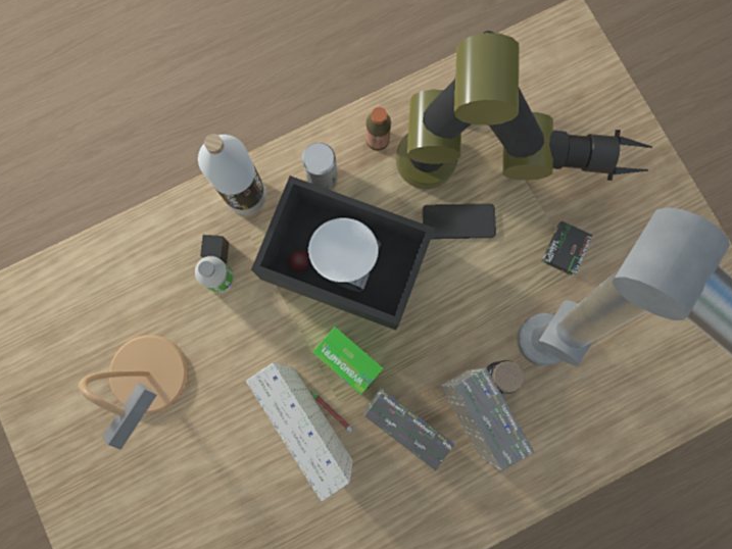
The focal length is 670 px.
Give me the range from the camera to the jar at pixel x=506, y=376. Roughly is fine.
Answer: Around 125 centimeters.
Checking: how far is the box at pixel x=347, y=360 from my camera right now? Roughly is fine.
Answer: The depth is 128 centimeters.
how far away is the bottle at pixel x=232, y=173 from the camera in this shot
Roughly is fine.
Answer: Roughly 117 centimeters.
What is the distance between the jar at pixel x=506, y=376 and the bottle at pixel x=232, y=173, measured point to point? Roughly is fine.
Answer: About 63 centimeters, straight-line.
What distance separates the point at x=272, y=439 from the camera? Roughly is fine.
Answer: I'd estimate 133 centimeters.
